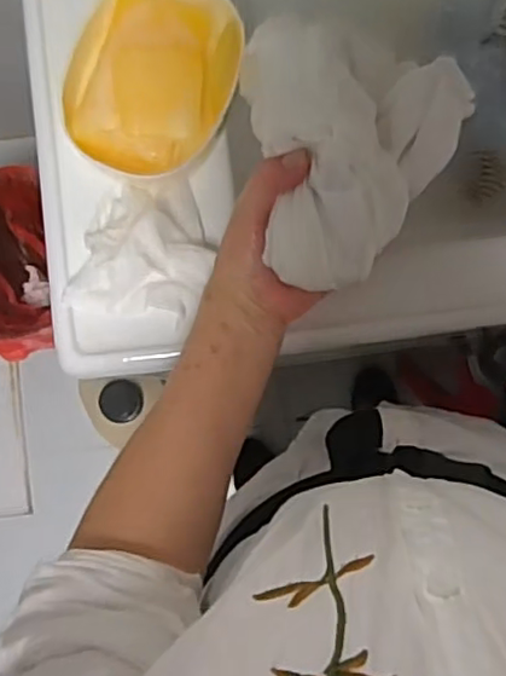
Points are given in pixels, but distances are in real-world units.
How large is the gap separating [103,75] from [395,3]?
291 mm

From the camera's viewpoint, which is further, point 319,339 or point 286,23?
point 319,339

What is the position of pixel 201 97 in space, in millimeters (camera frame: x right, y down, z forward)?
(-33, -156, 466)

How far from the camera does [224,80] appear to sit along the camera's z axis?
0.461m

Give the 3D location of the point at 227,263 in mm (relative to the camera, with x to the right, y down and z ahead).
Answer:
(-15, -46, 442)

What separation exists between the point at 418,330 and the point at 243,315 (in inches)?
9.79

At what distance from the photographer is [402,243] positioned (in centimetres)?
63.6

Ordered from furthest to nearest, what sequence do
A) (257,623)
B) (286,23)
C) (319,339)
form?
(319,339), (286,23), (257,623)

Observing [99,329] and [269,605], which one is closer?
[269,605]

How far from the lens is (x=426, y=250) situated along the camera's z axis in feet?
2.072

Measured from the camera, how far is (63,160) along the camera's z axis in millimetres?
500

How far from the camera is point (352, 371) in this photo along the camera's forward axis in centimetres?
135.3

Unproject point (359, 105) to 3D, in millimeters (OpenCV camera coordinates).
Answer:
(60, -130, 401)

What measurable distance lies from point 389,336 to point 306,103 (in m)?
0.277

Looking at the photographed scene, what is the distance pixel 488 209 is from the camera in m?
0.615

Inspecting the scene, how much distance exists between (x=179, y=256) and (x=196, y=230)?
33 millimetres

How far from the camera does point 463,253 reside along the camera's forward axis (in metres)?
0.622

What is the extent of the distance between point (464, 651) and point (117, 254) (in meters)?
0.320

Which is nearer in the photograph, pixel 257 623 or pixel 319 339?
pixel 257 623

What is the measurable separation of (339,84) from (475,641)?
29.0 centimetres

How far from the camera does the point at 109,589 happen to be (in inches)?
13.83

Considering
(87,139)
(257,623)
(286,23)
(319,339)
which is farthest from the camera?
(319,339)

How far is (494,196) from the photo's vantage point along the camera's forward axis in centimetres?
61.4
